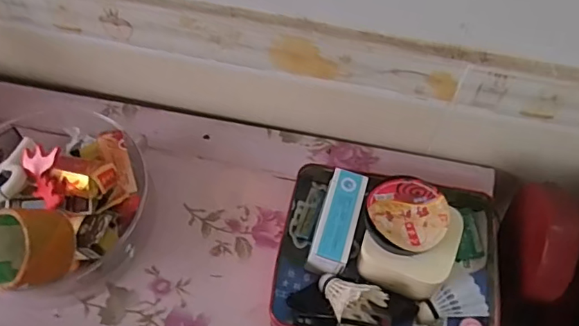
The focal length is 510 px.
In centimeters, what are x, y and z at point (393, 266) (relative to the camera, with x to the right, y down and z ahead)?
(12.1, 12.0, 59.5)

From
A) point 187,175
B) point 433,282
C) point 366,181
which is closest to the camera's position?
point 433,282

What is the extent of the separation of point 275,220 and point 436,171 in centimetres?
23.1

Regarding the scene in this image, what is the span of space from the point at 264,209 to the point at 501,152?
34.1 cm

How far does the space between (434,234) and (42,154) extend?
1.554 feet

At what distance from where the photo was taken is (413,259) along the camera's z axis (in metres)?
0.589

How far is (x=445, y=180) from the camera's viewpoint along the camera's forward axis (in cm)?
70.5

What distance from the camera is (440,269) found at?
0.581 metres

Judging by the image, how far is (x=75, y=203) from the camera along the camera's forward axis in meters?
0.632

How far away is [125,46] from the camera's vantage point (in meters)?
0.692

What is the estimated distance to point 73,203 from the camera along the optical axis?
0.632 m

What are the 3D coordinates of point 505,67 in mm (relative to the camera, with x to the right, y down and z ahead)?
(244, -107, 575)

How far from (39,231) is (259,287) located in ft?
0.862

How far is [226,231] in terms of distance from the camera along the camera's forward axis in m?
0.687

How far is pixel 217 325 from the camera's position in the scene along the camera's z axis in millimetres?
624

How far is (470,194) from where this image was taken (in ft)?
2.210

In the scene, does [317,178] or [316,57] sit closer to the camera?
[316,57]

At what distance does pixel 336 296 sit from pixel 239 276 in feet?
0.437

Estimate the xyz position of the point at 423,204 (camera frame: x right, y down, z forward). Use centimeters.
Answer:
(15.6, 4.8, 59.5)

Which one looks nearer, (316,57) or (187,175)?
(316,57)

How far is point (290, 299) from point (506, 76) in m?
0.365

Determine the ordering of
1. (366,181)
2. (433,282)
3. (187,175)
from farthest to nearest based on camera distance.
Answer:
1. (187,175)
2. (366,181)
3. (433,282)
